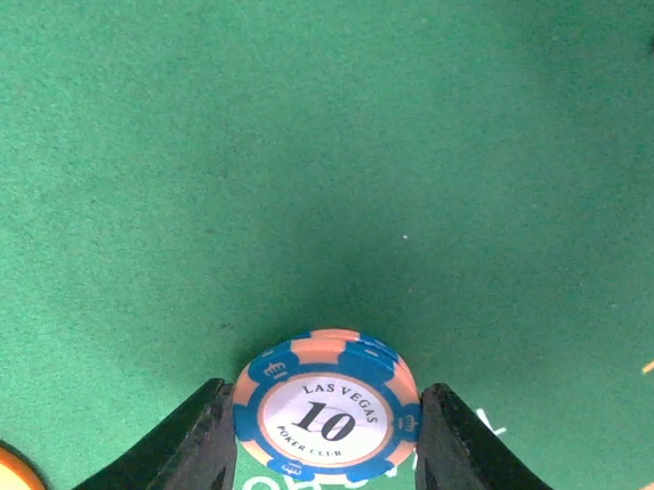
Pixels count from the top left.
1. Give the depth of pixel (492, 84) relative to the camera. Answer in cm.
8.2 centimeters
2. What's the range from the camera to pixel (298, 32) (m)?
0.077 meters
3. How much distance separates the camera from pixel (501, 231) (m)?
0.093 meters
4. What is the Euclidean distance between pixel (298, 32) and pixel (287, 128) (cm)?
1.6 centimeters
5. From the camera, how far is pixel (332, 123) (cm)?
8.3 centimeters
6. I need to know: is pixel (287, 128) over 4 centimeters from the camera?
yep
